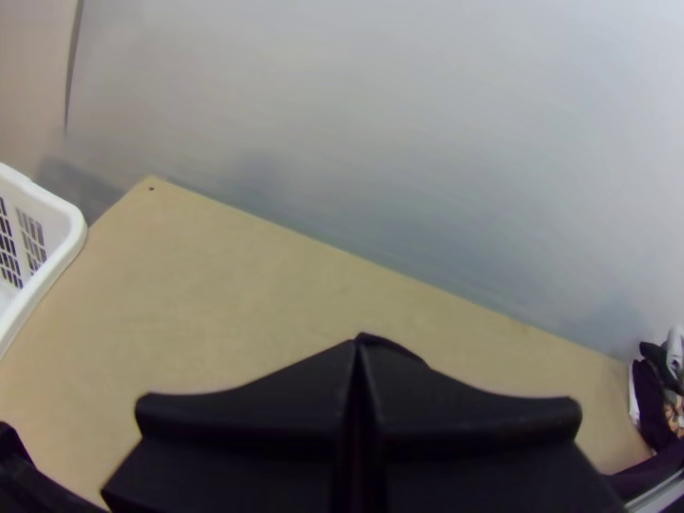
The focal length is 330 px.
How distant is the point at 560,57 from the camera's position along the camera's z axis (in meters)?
0.328

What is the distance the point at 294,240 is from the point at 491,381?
0.305m

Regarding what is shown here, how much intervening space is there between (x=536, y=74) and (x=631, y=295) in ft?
1.904

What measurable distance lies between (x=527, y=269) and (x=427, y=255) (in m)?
0.205

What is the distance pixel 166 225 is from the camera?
0.348 metres

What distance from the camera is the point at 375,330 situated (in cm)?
35.4

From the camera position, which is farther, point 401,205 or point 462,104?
point 401,205

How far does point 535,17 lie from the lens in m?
0.302

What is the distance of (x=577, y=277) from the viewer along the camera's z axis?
0.550 metres

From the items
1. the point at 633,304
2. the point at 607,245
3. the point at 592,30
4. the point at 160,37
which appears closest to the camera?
the point at 592,30

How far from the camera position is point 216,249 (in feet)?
1.154

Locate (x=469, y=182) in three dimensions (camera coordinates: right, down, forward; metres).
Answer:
(0.201, -0.117, 0.482)

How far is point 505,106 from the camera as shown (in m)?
0.397

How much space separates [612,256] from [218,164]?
2.554 ft

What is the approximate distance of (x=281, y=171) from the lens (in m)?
0.512

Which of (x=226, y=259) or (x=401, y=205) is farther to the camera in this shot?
(x=401, y=205)

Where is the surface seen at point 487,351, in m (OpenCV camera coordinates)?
(0.192, 0.126, 0.391)

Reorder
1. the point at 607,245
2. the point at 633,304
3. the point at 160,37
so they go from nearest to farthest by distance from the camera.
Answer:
1. the point at 160,37
2. the point at 607,245
3. the point at 633,304

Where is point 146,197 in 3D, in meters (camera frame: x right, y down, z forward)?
(-0.255, -0.078, 0.369)

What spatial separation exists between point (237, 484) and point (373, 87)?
0.469m

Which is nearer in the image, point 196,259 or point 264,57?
point 196,259

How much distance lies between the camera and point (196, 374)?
241 millimetres

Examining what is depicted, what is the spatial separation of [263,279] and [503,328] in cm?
34.8
